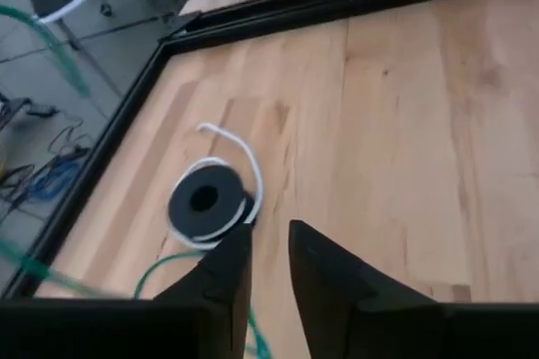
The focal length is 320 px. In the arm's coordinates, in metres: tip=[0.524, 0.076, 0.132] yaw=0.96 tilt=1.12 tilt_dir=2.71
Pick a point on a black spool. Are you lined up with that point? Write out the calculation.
Black spool: at (206, 199)
Going straight down, the gripper lands at: (332, 344)
Offset right in the picture ~ -0.079 m
Offset up in the picture ~ 0.111 m
Picture right, in the arm's axes = (cos(yaw), sin(yaw)) = (cos(0.96), sin(0.96)) = (0.574, 0.819)
Picture up, in the arm's axes = (-sin(yaw), cos(yaw)) = (-0.819, 0.574)
Move = offset right * picture right + offset up * picture up = -0.079 * (0.574, 0.819) + 0.111 * (-0.819, 0.574) = (-0.136, -0.001) m
Goal = tip + move = (0.524, 0.076) + (-0.136, -0.001) = (0.388, 0.075) m
Length of the move = sqrt((-0.136)**2 + (-0.001)**2) = 0.136 m
Lined up (within 0.02 m)? 0.136 >= 0.02, so no
